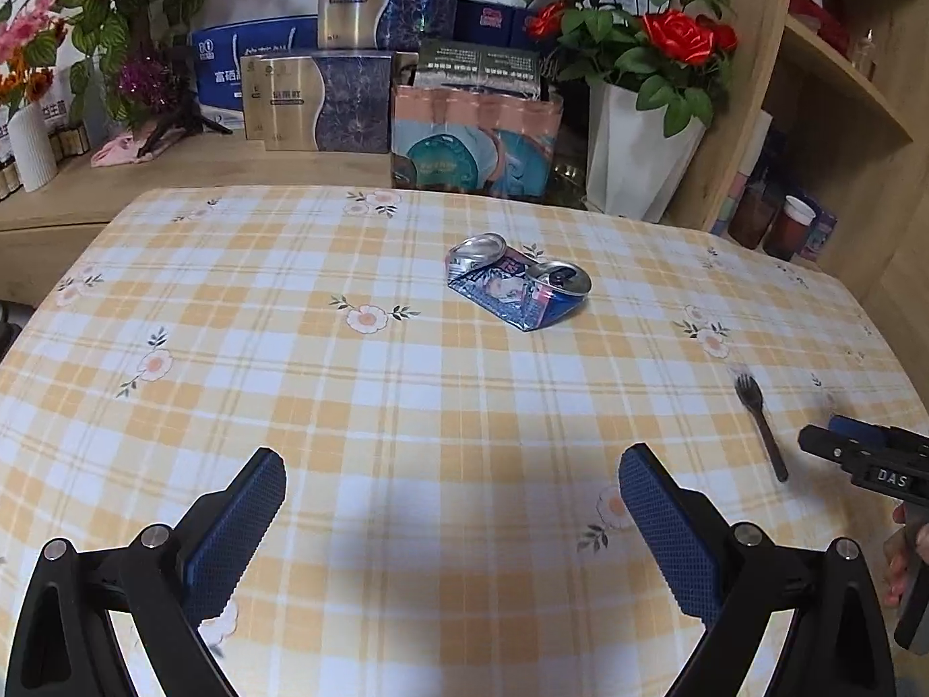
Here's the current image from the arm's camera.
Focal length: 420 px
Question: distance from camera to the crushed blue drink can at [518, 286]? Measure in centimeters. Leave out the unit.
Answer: 33.5

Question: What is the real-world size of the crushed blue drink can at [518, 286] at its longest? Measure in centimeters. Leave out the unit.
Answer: 11.8

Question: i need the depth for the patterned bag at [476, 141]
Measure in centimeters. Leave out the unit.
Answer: 44.4

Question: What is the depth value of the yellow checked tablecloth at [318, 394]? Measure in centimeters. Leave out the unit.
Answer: 25.3

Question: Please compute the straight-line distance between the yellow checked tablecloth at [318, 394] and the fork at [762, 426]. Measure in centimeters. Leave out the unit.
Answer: 34.7

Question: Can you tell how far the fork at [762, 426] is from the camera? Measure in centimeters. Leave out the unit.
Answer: 26.6

